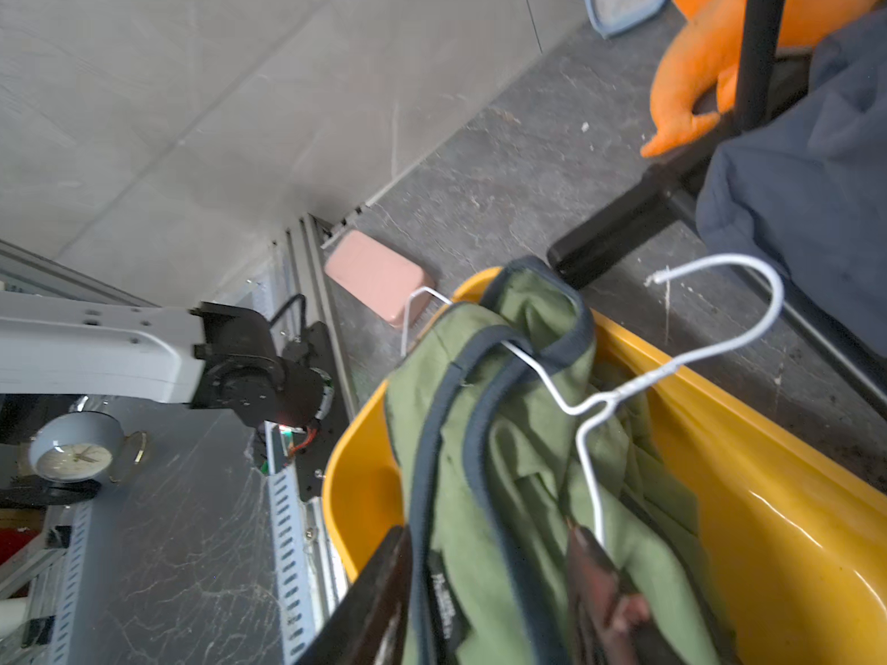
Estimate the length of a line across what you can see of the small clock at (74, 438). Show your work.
Real span ≈ 9.0 cm
Edges: (68, 414), (85, 479)
Span in the image = √((85 − 68)² + (479 − 414)²) = 67 px
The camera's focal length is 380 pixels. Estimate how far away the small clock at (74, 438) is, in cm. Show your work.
Distance from the camera = focal length × real span ÷ span in the image = 380 × 9.0 ÷ 67 = 51.0 cm
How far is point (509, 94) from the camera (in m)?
0.52
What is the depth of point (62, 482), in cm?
52.3
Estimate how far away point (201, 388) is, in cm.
32.0
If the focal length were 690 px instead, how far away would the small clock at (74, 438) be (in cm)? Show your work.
Distance from the camera = focal length × real span ÷ span in the image = 690 × 9.0 ÷ 67 = 92.7 cm
